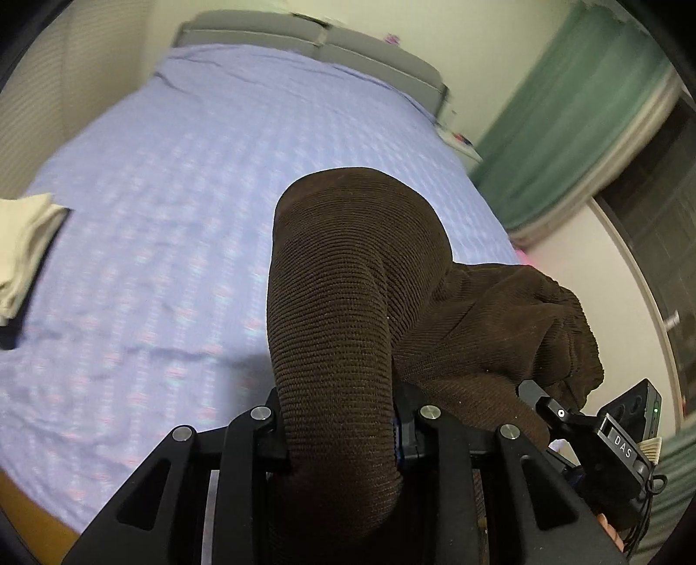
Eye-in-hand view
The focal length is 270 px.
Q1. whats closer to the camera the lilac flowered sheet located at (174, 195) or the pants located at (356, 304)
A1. pants

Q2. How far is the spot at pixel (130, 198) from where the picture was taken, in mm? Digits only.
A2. 373

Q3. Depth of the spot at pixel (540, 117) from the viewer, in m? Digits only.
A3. 1.161

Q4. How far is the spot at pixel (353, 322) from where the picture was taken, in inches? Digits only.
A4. 3.1

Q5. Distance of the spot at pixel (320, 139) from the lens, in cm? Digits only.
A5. 71.2

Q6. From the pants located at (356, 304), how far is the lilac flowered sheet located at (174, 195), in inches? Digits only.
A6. 20.4

